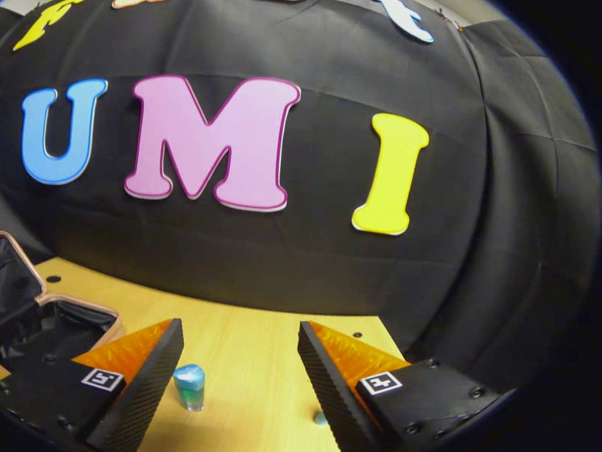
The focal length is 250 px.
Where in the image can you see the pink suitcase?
(4, 301)

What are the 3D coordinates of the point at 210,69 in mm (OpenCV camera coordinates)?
(-171, -388, 397)

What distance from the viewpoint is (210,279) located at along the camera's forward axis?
56.3cm

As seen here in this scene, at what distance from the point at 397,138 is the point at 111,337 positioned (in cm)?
77.7

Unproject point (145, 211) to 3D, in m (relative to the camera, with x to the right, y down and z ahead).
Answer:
(-0.350, -0.037, 0.468)

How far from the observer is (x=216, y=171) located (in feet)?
1.516

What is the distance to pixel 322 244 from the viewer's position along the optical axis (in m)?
0.557

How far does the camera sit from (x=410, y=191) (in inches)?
21.86

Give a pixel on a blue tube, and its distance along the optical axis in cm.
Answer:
[190,386], 22.2 cm

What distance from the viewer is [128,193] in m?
0.445

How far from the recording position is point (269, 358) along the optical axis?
0.458 metres

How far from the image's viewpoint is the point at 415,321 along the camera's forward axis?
0.702m

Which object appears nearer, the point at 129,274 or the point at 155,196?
the point at 155,196

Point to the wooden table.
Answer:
(239,362)

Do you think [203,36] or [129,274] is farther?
[129,274]

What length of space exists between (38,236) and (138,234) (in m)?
0.445

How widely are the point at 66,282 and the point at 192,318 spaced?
0.428m

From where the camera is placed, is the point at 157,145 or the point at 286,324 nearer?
the point at 157,145

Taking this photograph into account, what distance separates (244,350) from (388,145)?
61.0 cm

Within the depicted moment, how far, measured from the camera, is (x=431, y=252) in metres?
0.621
